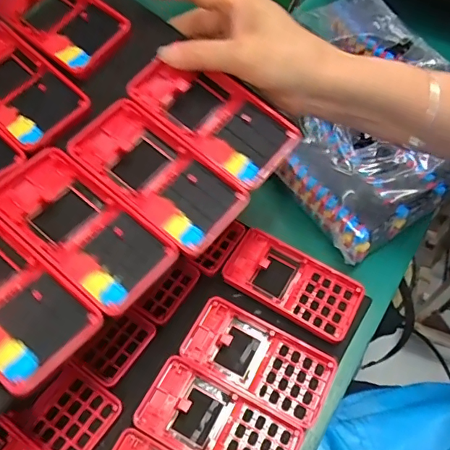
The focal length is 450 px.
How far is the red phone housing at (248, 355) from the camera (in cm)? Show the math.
Edges: (191, 326), (326, 398)
Physical size: about 12.8 cm
Size in the image = sqrt((326 - 191)^2 + (398 - 326)^2) = 153 px
Depth = focal length * physical size / size in the image = 450 * 12.8 / 153 = 37.6 cm
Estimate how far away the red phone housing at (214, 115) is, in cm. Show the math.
Edges: (151, 60), (280, 164)
Physical size: about 12.3 cm
Size in the image = sqrt((280 - 151)^2 + (164 - 60)^2) = 166 px
Depth = focal length * physical size / size in the image = 450 * 12.3 / 166 = 33.3 cm
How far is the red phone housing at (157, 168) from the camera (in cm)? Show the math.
Edges: (94, 119), (224, 230)
Physical size: about 12.0 cm
Size in the image = sqrt((224 - 94)^2 + (230 - 119)^2) = 171 px
Depth = focal length * physical size / size in the image = 450 * 12.0 / 171 = 31.6 cm
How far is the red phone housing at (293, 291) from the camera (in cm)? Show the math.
Edges: (232, 252), (354, 317)
Physical size: about 12.7 cm
Size in the image = sqrt((354 - 232)^2 + (317 - 252)^2) = 138 px
Depth = focal length * physical size / size in the image = 450 * 12.7 / 138 = 41.4 cm
